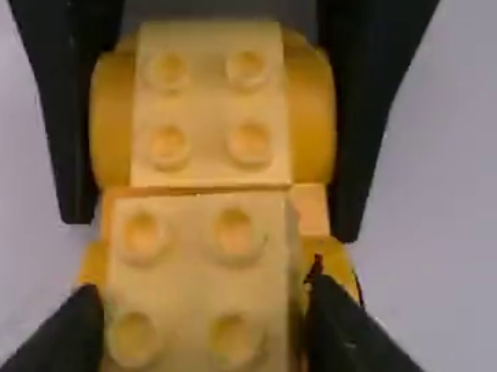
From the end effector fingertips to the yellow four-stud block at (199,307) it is 11 millimeters.
